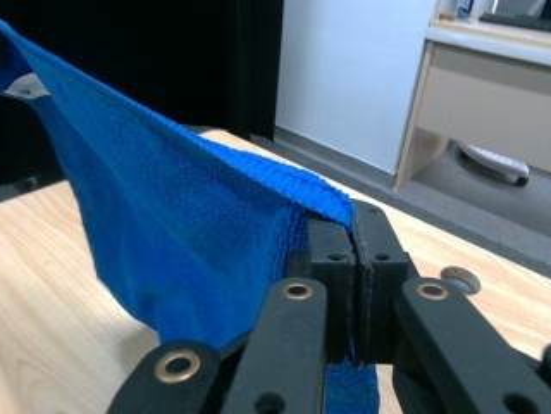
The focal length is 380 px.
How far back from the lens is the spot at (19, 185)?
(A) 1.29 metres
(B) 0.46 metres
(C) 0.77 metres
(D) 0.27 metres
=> A
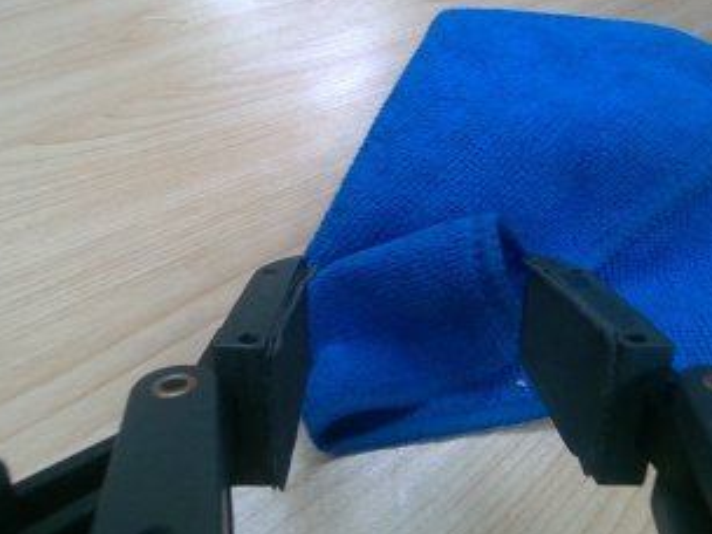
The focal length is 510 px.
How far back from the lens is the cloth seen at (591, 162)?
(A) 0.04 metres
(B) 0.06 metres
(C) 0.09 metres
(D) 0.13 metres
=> D
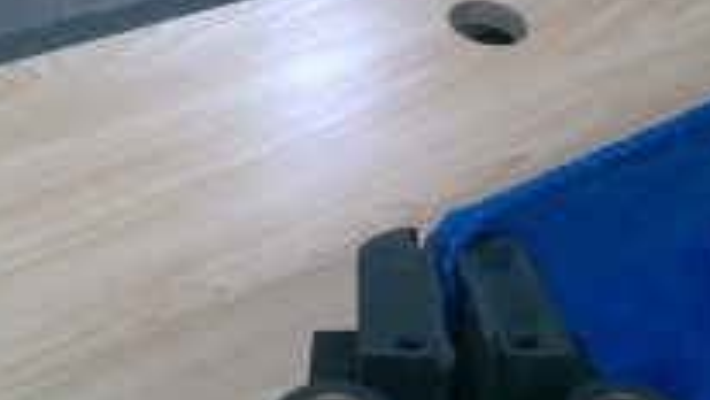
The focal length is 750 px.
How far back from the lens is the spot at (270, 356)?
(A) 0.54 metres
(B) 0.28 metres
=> B
